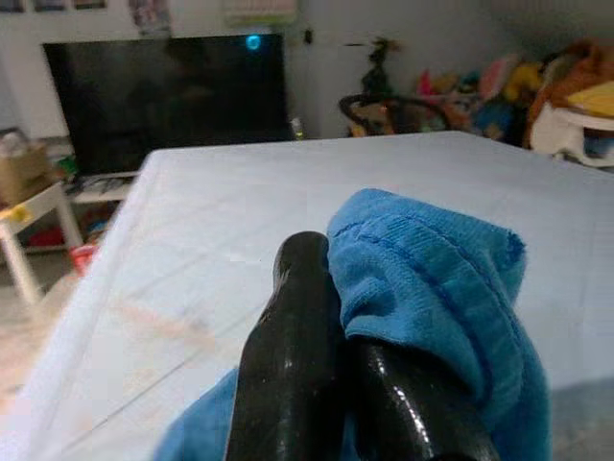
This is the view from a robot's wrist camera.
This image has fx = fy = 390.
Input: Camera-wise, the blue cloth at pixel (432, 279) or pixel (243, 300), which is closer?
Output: The blue cloth at pixel (432, 279)
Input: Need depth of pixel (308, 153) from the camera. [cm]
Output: ~88.4 cm
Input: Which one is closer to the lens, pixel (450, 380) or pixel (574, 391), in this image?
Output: Pixel (450, 380)
